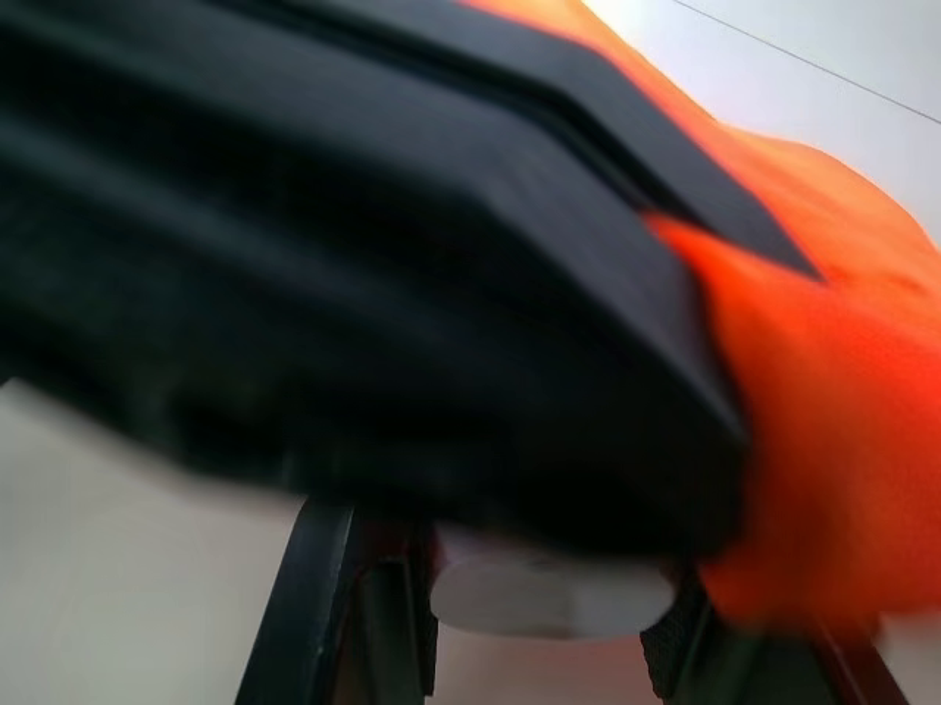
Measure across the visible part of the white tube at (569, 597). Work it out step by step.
Physical span ≈ 2.7 cm
Opposite edges: (438, 576), (665, 613)
Span in the image = √((665 − 438)² + (613 − 576)²) = 230 px
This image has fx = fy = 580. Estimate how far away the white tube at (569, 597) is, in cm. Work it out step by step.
Depth = focal length × physical span ÷ span in the image = 580 × 2.7 ÷ 230 = 6.8 cm
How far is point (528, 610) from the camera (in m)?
0.070
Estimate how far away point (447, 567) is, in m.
0.063
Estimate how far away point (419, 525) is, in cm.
6.5
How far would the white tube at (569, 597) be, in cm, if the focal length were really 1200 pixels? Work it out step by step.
Depth = focal length × physical span ÷ span in the image = 1200 × 2.7 ÷ 230 = 14.1 cm
